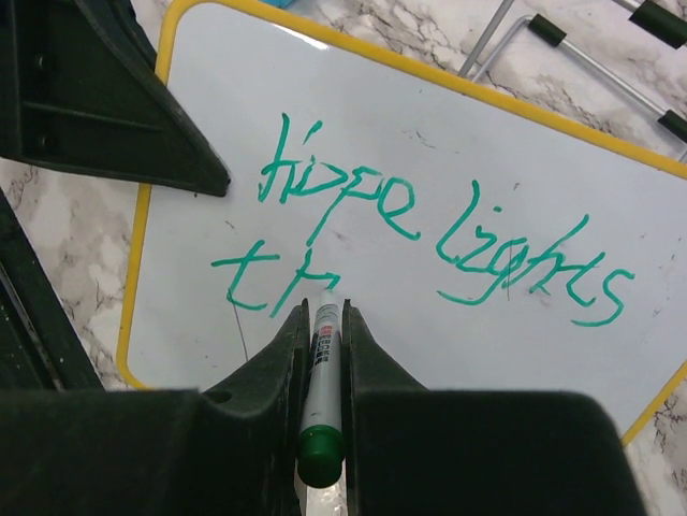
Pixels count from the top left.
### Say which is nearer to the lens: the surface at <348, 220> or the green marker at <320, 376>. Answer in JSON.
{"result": "green marker at <320, 376>"}

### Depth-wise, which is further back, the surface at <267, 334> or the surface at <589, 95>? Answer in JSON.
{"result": "surface at <589, 95>"}

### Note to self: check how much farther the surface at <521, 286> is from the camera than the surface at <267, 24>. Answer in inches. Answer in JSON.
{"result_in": 1.6}

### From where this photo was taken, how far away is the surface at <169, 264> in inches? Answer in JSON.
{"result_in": 8.0}

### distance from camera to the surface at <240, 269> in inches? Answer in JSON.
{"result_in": 8.0}

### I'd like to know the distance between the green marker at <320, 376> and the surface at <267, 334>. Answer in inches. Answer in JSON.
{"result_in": 4.8}

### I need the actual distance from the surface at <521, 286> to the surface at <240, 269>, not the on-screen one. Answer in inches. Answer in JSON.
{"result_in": 5.4}

